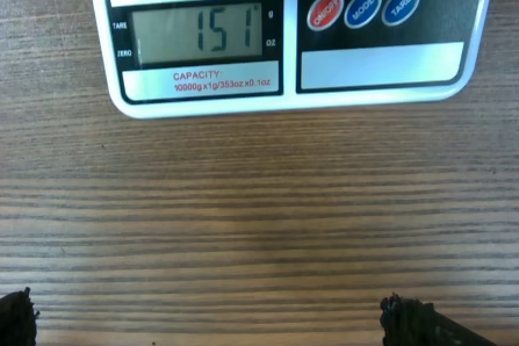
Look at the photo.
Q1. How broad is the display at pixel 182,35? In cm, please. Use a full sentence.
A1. The breadth of the display at pixel 182,35 is about 1.9 cm.

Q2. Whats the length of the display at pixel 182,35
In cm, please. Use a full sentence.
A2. The length of the display at pixel 182,35 is about 5.0 cm.

